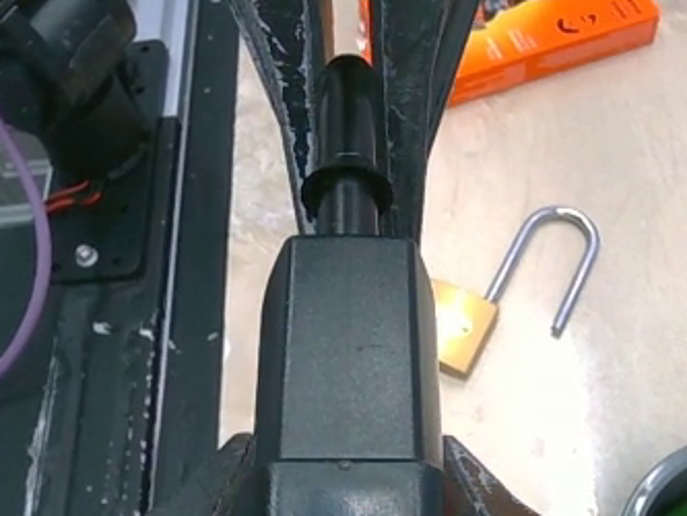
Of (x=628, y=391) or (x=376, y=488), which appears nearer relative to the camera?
(x=376, y=488)

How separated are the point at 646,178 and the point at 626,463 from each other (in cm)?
18.1

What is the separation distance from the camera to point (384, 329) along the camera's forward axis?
9.4cm

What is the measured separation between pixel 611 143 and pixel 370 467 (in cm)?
46.8

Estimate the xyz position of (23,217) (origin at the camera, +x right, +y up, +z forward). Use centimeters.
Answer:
(-20.9, 2.5, 54.0)

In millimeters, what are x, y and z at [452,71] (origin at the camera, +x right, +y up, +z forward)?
(19, 31, 142)

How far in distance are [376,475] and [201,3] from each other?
610 mm

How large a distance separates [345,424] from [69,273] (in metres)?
0.45

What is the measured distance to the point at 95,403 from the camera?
463 mm

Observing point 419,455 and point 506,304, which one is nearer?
point 419,455

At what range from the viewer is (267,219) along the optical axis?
52.1 centimetres

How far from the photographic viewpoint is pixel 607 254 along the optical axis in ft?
1.54

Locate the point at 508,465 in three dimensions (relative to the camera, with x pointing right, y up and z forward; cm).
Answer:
(8.6, -10.8, 41.1)

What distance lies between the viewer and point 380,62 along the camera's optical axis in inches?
5.36

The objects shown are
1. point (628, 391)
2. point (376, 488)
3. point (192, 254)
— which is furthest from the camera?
point (192, 254)

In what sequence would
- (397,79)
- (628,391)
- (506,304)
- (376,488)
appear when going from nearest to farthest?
(376,488), (397,79), (628,391), (506,304)

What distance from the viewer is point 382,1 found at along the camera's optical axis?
0.13 metres

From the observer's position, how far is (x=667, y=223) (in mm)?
474

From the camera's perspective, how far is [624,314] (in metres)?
0.45

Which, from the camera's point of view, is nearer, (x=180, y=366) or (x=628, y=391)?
(x=628, y=391)

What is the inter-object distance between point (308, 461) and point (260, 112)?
0.51m

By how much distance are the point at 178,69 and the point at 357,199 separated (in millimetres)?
513

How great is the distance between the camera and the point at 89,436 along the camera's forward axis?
45.2 cm
